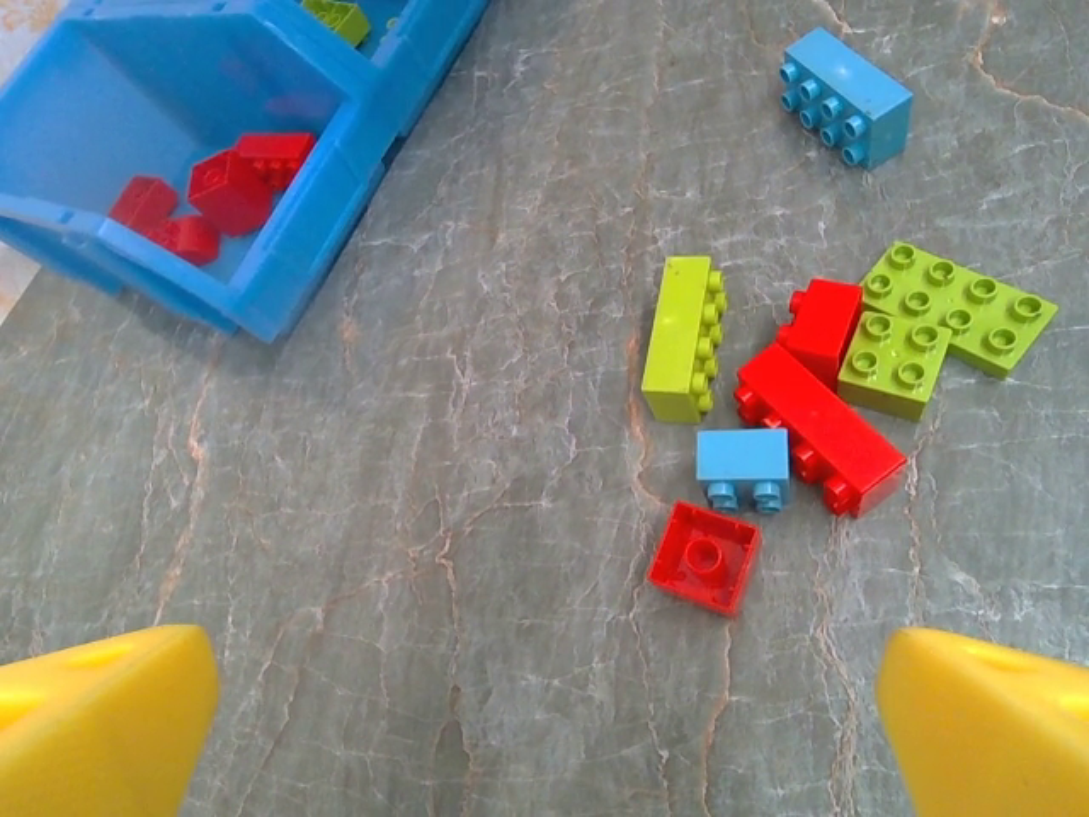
Question: Turn the image upside down: which of the red square seen at (708, 548) or the blue brick seen at (841, 97) would now appear lower?
Answer: the blue brick

Question: If a wiper moved rightward across the whole photo, which would it pass later, the green brick seen at (996, 319) or the red square seen at (708, 548)?
Answer: the green brick

Question: In a swap of the green brick seen at (996, 319) and the red square seen at (708, 548), is the red square seen at (708, 548)'s trip across the image toward the right or left?
Answer: right

Question: If only the right half of the picture were kept, would the blue brick seen at (841, 97) be cropped out?
Answer: no

Question: If a loop walks image rows from top to bottom, which of the blue brick seen at (841, 97) or the red square seen at (708, 548) does it hit last?
Answer: the red square

